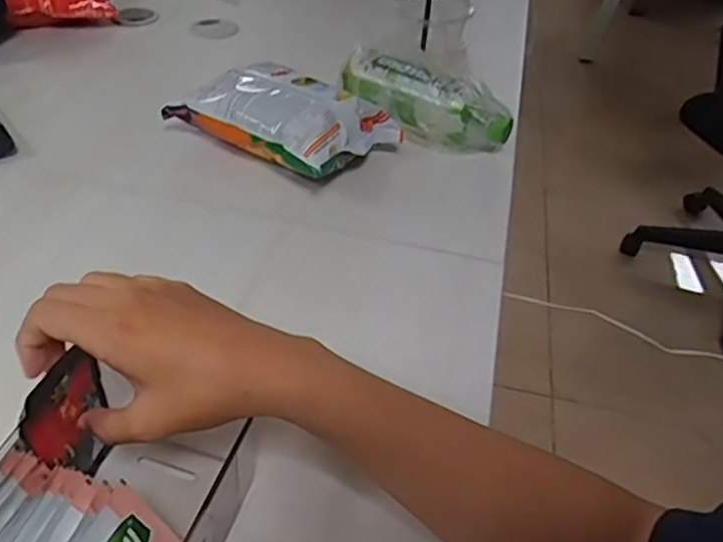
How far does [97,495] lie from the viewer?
0.331m

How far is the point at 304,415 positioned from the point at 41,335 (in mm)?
146

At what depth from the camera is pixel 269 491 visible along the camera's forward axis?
41.2cm

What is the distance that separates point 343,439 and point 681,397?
47.47 inches

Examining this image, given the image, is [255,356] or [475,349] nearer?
[255,356]

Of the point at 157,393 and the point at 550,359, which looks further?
the point at 550,359

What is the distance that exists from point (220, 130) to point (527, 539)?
1.575 feet

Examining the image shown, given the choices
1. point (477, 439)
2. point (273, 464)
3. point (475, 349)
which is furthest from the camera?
point (475, 349)

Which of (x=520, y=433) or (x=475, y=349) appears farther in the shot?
(x=520, y=433)

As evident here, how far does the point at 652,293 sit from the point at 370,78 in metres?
1.096

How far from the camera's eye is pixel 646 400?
4.546ft

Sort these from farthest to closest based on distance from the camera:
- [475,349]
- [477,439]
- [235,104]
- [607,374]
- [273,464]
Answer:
1. [607,374]
2. [235,104]
3. [475,349]
4. [273,464]
5. [477,439]

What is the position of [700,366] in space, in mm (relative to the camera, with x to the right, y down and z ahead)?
(662, 186, 1340)

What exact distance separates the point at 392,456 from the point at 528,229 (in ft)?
4.371

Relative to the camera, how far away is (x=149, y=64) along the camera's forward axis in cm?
83.1

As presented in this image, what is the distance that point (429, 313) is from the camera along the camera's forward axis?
58.0 cm

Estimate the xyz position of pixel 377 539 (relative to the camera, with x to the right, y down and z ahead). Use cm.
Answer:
(0.9, 16.3, 40.4)

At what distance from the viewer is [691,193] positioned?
180.8 cm

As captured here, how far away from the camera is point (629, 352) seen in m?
1.372

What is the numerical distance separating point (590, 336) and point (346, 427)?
3.695 ft

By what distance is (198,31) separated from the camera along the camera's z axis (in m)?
0.895

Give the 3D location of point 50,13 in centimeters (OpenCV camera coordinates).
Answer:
(-40.8, -33.9, 84.7)

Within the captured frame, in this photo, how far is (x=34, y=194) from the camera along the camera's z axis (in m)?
0.616
